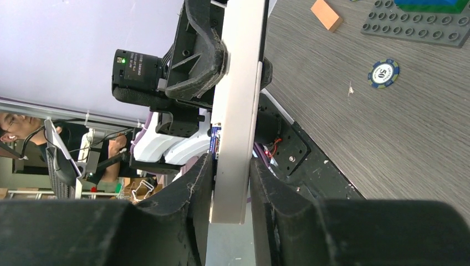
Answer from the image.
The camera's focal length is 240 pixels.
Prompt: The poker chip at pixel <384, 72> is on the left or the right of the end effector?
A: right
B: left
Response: A

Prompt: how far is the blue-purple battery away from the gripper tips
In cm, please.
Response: 1.4 centimetres.

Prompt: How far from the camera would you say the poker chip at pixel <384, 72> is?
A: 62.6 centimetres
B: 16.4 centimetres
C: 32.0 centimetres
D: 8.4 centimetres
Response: C

